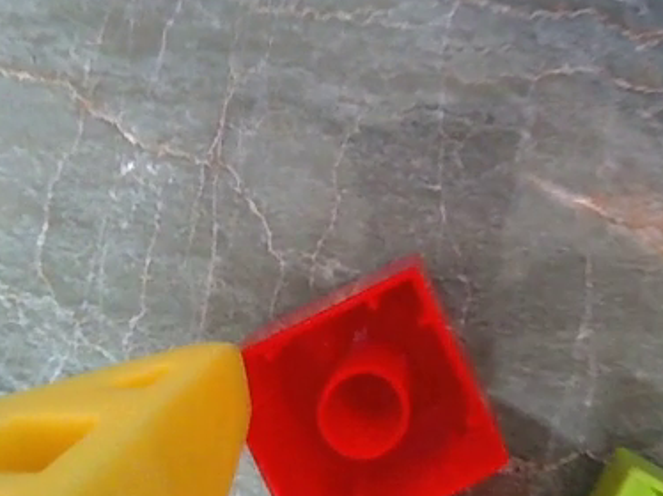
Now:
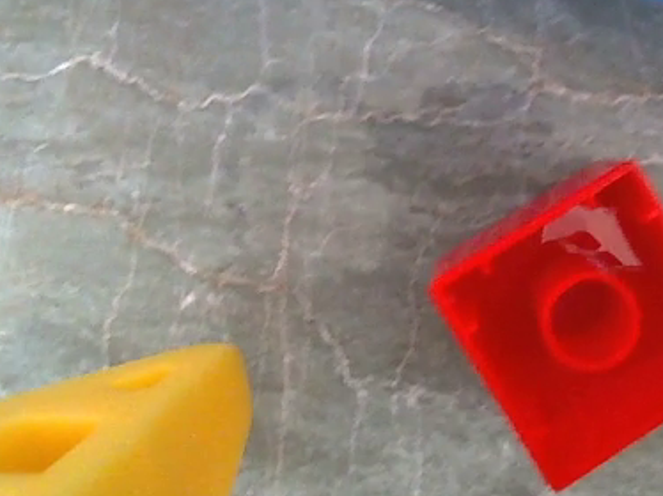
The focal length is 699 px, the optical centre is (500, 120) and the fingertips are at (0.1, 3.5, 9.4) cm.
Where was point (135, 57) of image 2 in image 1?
out of view
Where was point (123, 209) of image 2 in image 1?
[74, 81]
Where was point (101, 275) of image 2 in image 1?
[49, 139]
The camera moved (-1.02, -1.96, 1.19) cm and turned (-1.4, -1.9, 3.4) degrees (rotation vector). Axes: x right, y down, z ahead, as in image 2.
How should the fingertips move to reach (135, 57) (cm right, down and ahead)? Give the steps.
Same point in image 1: out of view, so can't triangulate
Estimated depth: about 11.1 cm
Right of the camera = (x - centre x) * depth / focal length = (135 - 500) * 11.1 / 699 = -5.8 cm
Down from the camera = (y - centre y) * depth / focal length = (57 - 120) * 11.1 / 699 = -1.0 cm
From the fingertips = (right, down, depth) - fingertips = (-5.8, -1.0, 11.1) - (0.1, 3.5, 9.4) = (-5.9, -4.5, 1.7) cm
Is that point where the fingertips would close? no
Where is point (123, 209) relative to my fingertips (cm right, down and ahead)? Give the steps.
Same point in image 1: (74, 81)
Lens distortion: small
Without the rotation = (74, 81) rotated by (1.4, 1.9, -3.4) degrees = (103, 89)
Shift in y = 89 - 209 = -120 px
Pixels from centre = 89 - 120 = -31 px
Depth = (focal length * move down - pixels from centre * move ahead) / shift = (699 * (-1.96) - (-31) * 1.19) / (-120) = (-1370.04 - (-36.89)) / (-120) = -1333.15 / (-120) = 11.1 cm
Right of the camera = (x - centre x) * depth / focal length = (123 - 500) * 11.1 / 699 = -6.0 cm
Down from the camera = (y - centre y) * depth / focal length = (209 - 120) * 11.1 / 699 = 1.4 cm
From the fingertips = (right, down, depth) - fingertips = (-6.0, 1.4, 11.1) - (0.1, 3.5, 9.4) = (-6.1, -2.1, 1.7) cm
Is that point where the fingertips would close? no
